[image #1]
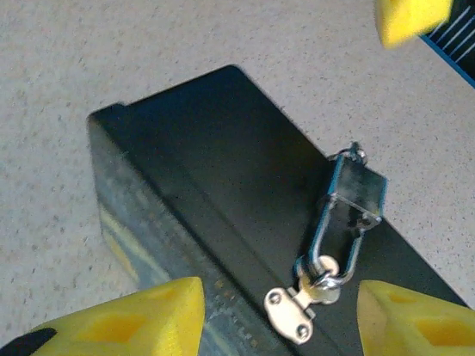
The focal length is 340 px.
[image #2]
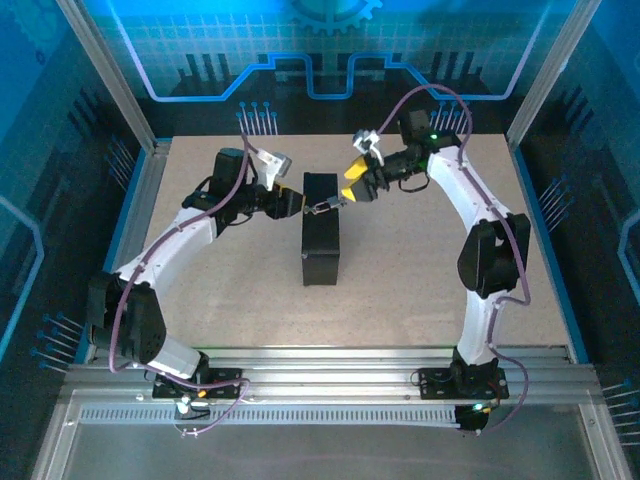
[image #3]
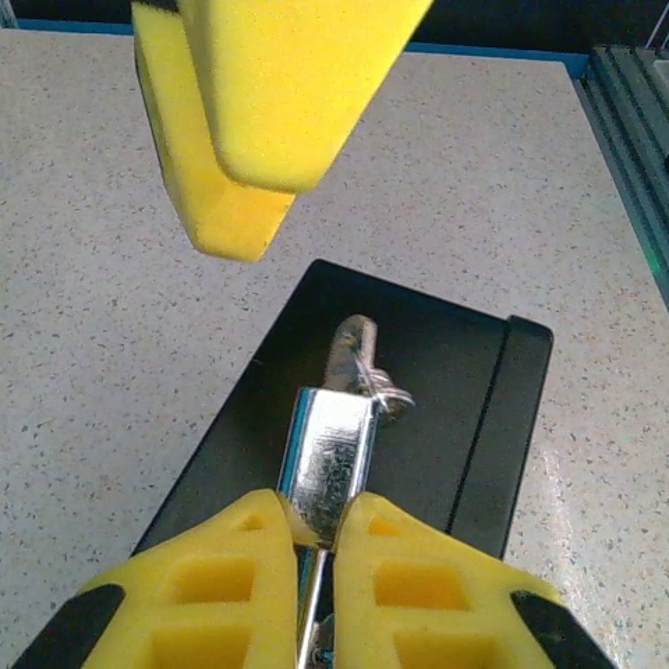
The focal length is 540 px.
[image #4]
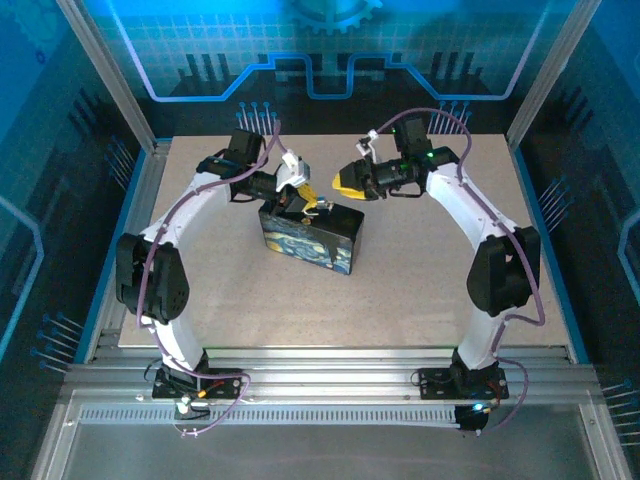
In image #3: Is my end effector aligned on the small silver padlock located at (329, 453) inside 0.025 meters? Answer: yep
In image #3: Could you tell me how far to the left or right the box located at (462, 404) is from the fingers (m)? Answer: right: 0.04 meters
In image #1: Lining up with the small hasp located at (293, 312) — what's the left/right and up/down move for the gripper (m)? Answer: right: 0.01 meters / down: 0.03 meters
